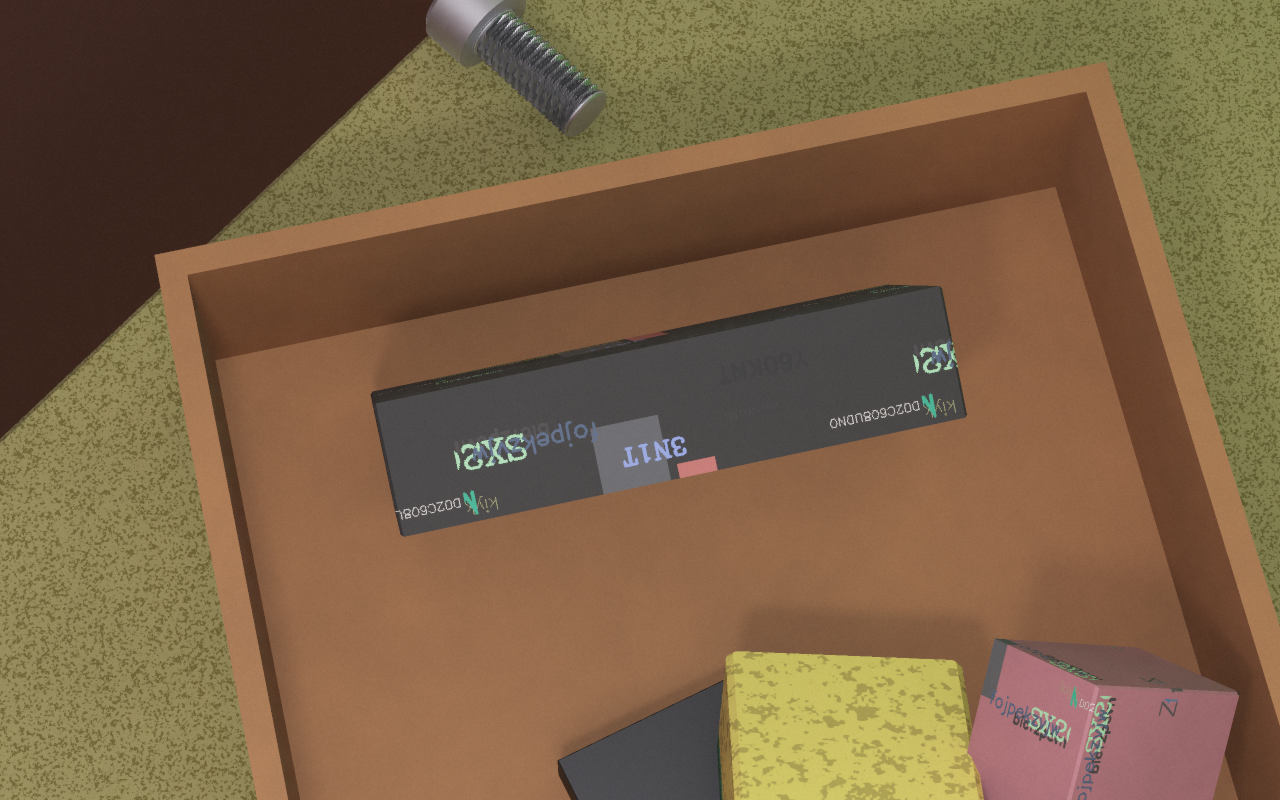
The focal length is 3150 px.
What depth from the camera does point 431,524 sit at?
91.5cm

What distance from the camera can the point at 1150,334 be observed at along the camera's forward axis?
962 mm

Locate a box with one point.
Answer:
[667, 405]

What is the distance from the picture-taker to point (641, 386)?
91.9cm

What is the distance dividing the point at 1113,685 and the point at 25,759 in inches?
13.42

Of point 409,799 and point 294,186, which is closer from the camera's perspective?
point 409,799

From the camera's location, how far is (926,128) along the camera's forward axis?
97.7 centimetres

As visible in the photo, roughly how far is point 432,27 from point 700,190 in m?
0.123

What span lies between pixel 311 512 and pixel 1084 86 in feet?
0.913

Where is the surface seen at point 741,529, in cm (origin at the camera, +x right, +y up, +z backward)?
(3.2, -4.1, -100.4)

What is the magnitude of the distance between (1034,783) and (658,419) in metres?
0.151

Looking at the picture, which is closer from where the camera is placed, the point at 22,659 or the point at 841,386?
the point at 841,386

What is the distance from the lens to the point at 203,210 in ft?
5.932

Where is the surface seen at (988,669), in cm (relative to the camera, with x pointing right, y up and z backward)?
(10.0, -7.7, -90.0)

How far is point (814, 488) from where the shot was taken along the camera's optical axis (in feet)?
3.309

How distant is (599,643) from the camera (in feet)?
3.248

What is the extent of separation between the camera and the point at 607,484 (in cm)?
91.9
